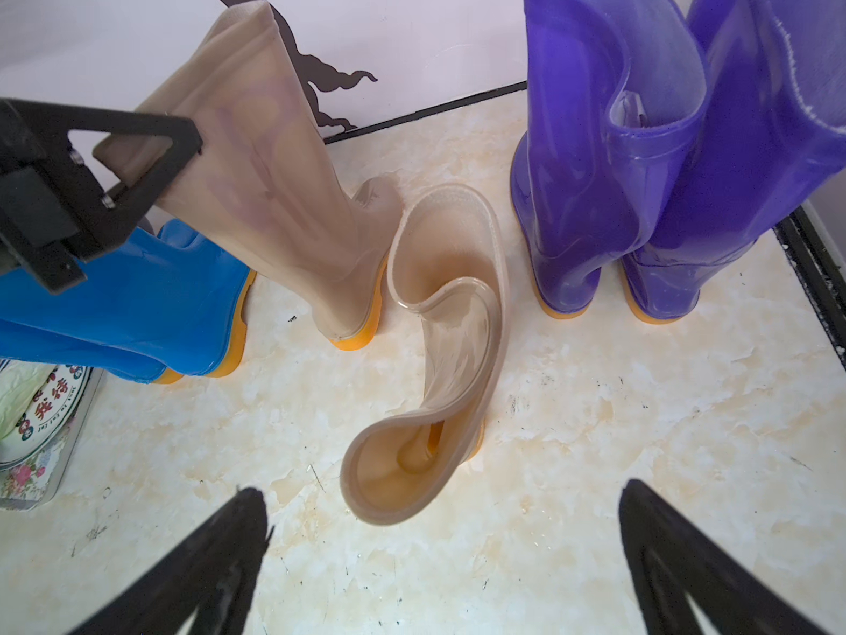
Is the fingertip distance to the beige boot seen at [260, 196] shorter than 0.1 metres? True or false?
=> False
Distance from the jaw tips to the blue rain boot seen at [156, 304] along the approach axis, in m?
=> The blue rain boot seen at [156, 304]: 0.28 metres.
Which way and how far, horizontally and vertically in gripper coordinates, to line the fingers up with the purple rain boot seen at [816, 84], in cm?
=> It's 15 centimetres right and 9 centimetres up.
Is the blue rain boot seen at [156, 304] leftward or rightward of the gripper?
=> The answer is left.
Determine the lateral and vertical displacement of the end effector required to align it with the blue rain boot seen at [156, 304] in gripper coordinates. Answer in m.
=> Move the gripper 0.31 metres left and 0.09 metres down.
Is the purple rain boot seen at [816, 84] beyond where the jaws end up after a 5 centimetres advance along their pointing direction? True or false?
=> True
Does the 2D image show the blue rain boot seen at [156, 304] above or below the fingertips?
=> In the 2D image, the blue rain boot seen at [156, 304] is above the fingertips.
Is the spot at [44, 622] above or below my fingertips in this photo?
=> In the photo, the spot at [44, 622] is below the fingertips.
